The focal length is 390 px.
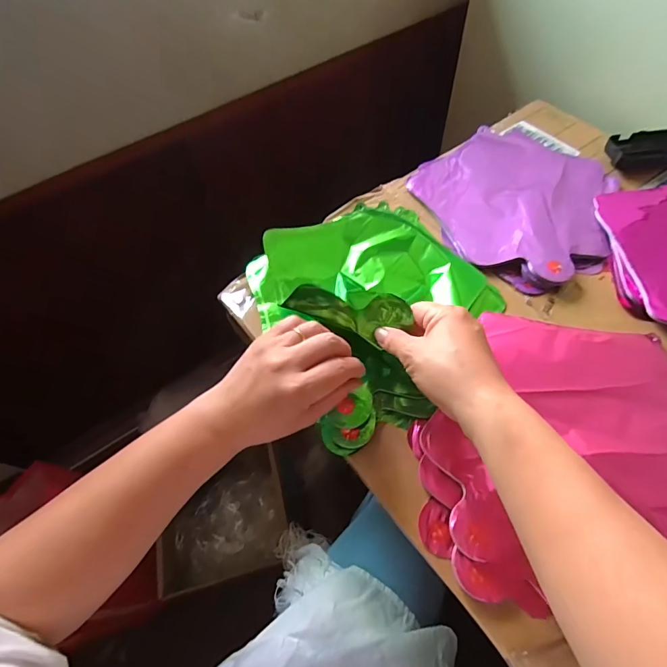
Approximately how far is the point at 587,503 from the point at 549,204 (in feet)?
1.252

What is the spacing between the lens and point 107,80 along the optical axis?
1.097 metres

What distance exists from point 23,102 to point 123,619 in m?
1.132

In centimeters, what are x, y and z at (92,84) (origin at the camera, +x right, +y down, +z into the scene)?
(-64.9, -67.1, 105.7)

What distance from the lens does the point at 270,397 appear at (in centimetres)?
27.9

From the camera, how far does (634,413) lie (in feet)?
1.146

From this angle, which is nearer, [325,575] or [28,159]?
[325,575]

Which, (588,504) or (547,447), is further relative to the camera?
(547,447)

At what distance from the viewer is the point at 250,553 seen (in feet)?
2.451

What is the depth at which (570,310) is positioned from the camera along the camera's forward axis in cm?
40.9

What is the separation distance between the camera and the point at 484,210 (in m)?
0.478

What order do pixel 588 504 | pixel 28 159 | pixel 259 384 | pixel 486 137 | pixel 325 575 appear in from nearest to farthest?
pixel 588 504
pixel 259 384
pixel 325 575
pixel 486 137
pixel 28 159

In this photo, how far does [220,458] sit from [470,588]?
0.686ft

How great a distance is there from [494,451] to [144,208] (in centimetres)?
75.2

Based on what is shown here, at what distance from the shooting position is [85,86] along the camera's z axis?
1.035 metres

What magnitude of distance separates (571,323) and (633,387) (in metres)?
0.078

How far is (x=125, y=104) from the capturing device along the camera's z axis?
1.179 meters

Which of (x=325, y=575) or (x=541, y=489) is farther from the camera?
(x=325, y=575)

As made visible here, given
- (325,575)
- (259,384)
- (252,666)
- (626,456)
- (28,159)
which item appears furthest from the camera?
(28,159)

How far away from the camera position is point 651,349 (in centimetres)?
37.5

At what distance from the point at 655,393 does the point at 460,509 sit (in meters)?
0.215

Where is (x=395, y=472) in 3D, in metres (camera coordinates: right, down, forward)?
(0.054, 0.121, 0.339)

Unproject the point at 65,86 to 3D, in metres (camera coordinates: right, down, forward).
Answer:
(-0.664, -0.612, 0.972)
